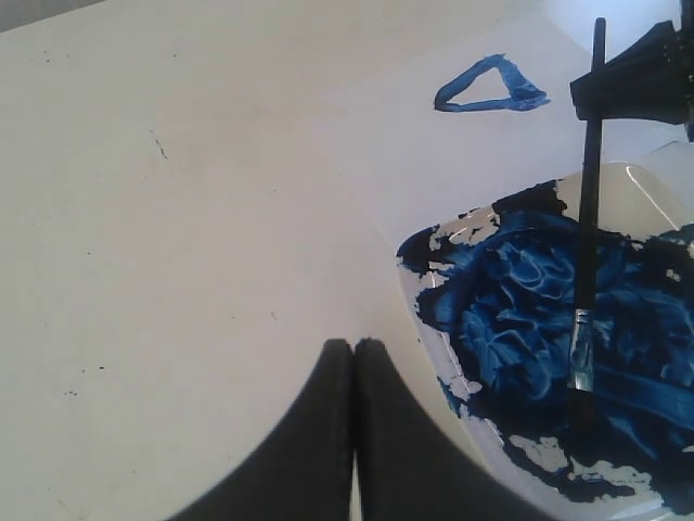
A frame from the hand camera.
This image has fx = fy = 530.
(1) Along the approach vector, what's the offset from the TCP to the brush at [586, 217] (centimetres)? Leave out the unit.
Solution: 29.7
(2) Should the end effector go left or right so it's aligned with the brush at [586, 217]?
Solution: right
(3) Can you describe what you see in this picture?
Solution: A dark, thin-handled tool is held at the right over a white tray covered in dark blue, with a blue triangular outline above it, a pale surface to the left and a black gripper tip at the bottom.
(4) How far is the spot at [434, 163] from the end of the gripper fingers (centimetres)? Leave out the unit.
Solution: 37.4
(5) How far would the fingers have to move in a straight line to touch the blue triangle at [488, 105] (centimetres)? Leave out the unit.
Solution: 44.6
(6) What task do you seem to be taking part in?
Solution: Painting with blue paint
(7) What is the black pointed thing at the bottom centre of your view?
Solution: It looks like the closed fingers of your own gripper.
